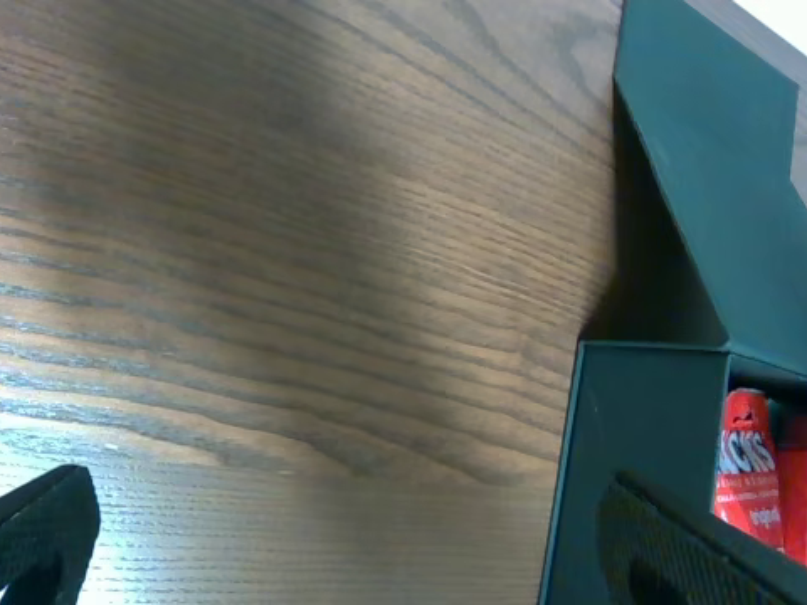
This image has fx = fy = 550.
Laying a cloth over one half of the frame, right or left, which half leaves the part of the teal box at (732, 311) covered?
1. right
2. left
1
Measured horizontally, which side edge of the photo is a shorter distance from the teal box at (732, 311): right or left?
1. left
2. right
2
After a pan to centre the red box at (747, 476) that stops halfway, on which side of centre does the red box at (747, 476) remain, right or left?
1. right
2. left
1
